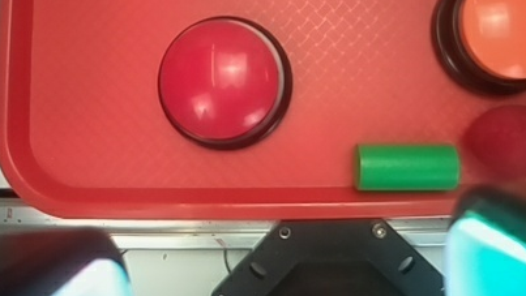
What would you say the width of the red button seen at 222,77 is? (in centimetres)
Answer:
8.1 cm wide.
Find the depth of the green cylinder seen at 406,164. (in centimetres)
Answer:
Close to 26.0 cm.
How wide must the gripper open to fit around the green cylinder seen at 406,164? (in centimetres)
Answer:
2.8 cm
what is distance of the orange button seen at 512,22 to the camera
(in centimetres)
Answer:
25.7 cm or so.
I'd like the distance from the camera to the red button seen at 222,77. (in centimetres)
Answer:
About 25.6 cm.
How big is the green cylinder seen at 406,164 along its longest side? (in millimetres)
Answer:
Maybe 64 mm.
